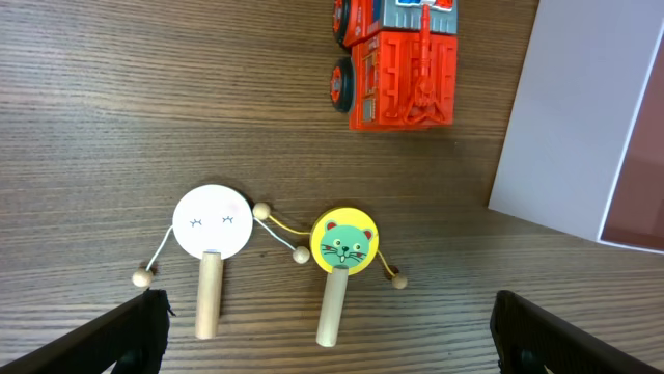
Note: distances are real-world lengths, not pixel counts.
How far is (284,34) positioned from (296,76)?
0.088 feet

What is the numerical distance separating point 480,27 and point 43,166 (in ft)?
1.007

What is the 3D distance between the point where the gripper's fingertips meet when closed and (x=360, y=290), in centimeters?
17.3

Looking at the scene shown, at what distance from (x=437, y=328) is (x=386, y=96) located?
8.23 inches

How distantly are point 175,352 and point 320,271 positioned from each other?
116mm

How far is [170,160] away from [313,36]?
12.3cm

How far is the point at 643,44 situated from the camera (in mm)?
178

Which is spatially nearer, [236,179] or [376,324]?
[236,179]

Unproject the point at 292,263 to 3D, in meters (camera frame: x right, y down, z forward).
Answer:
(-0.030, 0.054, 0.245)

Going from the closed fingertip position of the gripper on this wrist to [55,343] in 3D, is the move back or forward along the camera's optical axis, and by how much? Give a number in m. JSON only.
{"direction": "back", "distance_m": 0.031}

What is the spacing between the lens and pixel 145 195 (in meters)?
0.215

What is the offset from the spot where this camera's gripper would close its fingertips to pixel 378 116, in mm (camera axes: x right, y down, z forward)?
(24, -70, 78)

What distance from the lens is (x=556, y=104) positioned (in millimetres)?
224

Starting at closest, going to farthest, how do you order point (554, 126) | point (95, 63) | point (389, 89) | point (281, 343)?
1. point (389, 89)
2. point (95, 63)
3. point (554, 126)
4. point (281, 343)

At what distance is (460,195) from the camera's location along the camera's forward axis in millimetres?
266

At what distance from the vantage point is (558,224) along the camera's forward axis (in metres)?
0.209

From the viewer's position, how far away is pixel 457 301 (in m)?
0.283

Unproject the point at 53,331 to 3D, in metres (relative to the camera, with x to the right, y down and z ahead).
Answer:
(-0.181, 0.093, 0.216)

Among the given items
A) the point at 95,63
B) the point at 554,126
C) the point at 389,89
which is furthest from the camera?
the point at 554,126

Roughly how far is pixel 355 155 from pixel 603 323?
30.5 centimetres

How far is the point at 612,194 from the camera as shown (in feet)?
0.597

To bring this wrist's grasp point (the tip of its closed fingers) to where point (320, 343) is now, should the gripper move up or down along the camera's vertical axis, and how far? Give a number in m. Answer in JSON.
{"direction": "down", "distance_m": 0.077}

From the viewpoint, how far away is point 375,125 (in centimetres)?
18.3

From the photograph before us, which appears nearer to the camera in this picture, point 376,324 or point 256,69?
point 256,69

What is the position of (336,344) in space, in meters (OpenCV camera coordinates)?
(0.003, 0.123, 0.264)

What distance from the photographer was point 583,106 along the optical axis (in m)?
0.204

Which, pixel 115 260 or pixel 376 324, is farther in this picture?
pixel 376 324
